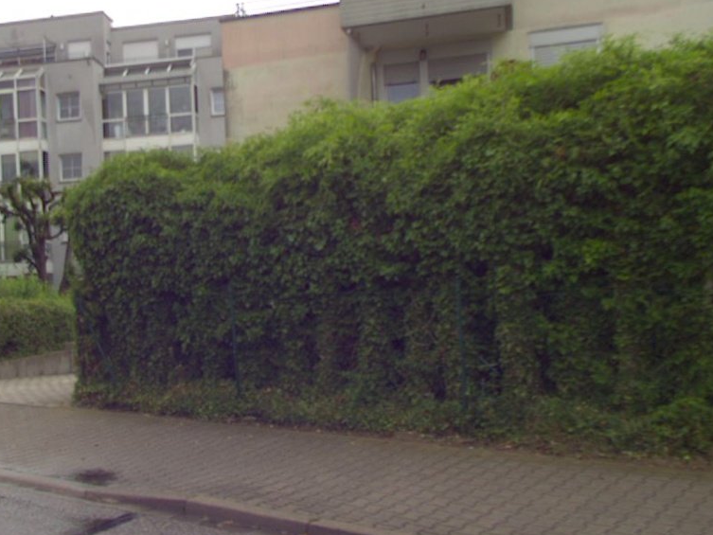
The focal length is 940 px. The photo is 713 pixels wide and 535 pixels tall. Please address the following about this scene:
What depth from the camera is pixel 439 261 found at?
8598mm

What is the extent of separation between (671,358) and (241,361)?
159 inches

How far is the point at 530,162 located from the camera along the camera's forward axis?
26.2ft

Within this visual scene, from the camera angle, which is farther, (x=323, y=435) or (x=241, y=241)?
(x=241, y=241)

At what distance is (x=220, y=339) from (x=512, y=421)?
129 inches

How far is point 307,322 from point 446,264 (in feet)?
5.20

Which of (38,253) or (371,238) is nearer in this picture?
(371,238)

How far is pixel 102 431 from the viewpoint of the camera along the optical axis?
29.8 feet

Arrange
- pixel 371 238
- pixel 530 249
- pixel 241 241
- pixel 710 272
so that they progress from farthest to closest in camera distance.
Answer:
pixel 241 241
pixel 371 238
pixel 530 249
pixel 710 272

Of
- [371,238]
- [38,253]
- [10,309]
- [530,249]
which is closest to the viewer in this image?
[530,249]

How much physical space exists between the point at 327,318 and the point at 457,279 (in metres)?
1.38

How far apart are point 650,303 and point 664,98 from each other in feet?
4.96

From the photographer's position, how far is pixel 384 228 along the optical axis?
351 inches

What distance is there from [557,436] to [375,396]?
181 centimetres

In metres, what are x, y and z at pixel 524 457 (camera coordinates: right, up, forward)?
(1.24, -1.43, 7.66)

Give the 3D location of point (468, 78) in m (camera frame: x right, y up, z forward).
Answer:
(0.97, 1.68, 9.11)

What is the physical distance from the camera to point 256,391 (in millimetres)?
9642

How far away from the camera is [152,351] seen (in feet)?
34.1

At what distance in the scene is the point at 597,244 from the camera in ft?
26.3

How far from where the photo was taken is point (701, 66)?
7.73 m

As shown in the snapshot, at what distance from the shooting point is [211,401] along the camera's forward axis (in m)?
9.59

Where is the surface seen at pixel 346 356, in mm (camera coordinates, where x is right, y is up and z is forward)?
(-125, -839, 9311)

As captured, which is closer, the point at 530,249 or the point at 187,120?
the point at 530,249
